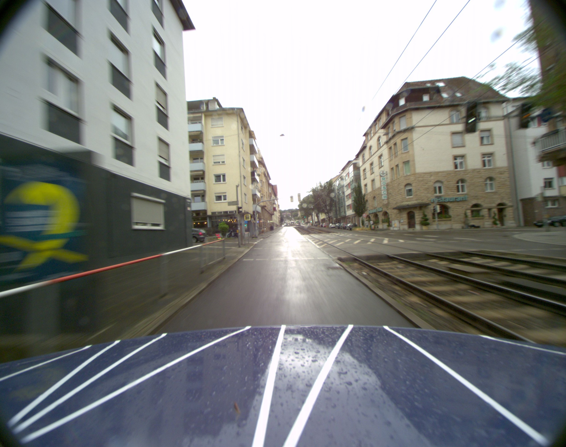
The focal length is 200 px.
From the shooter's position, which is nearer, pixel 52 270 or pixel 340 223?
pixel 52 270

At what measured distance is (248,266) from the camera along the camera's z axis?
8.02 metres

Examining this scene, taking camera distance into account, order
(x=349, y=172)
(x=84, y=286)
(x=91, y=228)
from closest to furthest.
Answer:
1. (x=84, y=286)
2. (x=91, y=228)
3. (x=349, y=172)

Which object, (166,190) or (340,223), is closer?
(166,190)

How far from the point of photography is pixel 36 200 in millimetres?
2673

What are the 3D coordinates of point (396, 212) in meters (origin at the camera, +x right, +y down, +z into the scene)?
(17.46, -2.04, 30.76)

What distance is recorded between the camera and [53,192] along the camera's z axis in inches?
105

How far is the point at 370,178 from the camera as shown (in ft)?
131

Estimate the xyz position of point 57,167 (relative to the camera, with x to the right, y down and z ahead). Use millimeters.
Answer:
(-3051, -787, 2673)

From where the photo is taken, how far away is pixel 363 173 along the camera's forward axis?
1696 inches

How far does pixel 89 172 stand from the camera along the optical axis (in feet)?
9.37

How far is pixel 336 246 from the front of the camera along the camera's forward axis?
10.9 meters

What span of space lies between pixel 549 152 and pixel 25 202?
2267 centimetres

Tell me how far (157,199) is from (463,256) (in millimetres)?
13516

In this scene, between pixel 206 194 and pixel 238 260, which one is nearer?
pixel 238 260

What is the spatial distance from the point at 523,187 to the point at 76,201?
146ft

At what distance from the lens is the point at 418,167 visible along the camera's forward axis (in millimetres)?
27353

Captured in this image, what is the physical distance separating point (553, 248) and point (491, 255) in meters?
2.44

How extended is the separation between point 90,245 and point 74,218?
0.40 meters

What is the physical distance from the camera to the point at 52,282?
2622 millimetres

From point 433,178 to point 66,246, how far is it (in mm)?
34627

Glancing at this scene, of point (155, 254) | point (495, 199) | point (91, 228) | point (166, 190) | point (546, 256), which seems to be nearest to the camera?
point (91, 228)

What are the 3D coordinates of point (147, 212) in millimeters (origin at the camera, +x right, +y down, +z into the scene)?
(-6372, -607, 9300)
